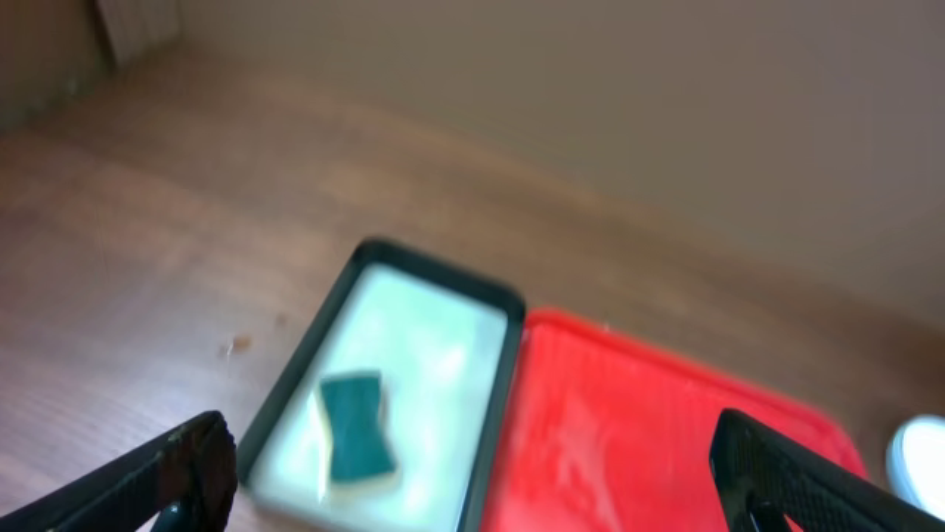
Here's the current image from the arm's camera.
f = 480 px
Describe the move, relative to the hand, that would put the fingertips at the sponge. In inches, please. Left by 3.4 inches, down by 8.9 inches and forward by 7.6 inches.
